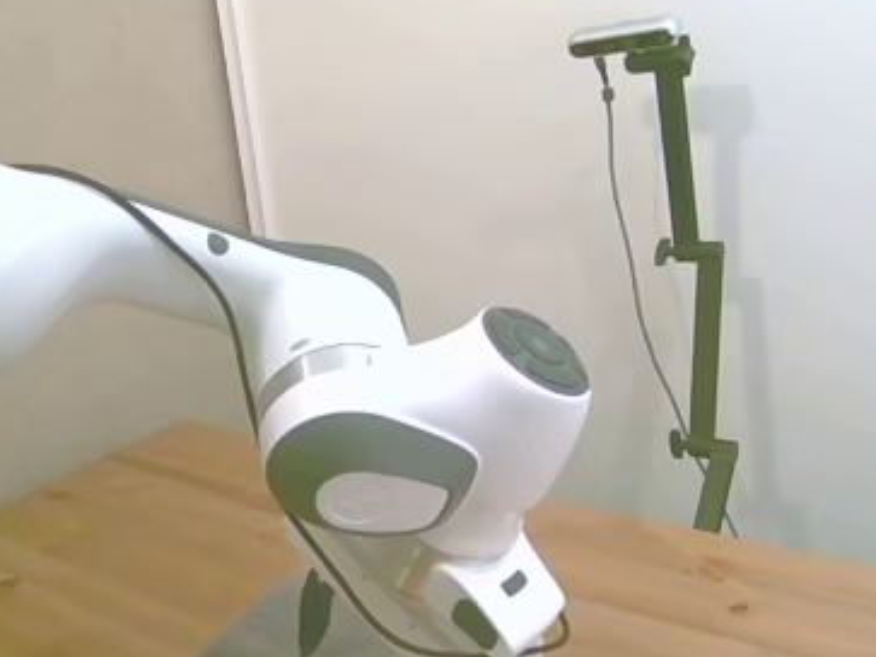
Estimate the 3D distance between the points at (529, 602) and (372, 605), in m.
0.117
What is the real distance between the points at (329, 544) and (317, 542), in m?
0.012
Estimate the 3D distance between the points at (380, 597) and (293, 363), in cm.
20.7
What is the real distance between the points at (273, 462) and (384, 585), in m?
0.179
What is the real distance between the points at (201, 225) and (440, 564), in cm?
23.9
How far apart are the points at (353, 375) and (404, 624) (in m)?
0.217
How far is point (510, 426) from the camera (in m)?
0.491
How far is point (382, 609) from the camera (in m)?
0.628
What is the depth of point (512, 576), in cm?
56.8
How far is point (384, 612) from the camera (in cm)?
62.7
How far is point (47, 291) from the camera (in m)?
0.415
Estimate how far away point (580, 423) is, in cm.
50.8
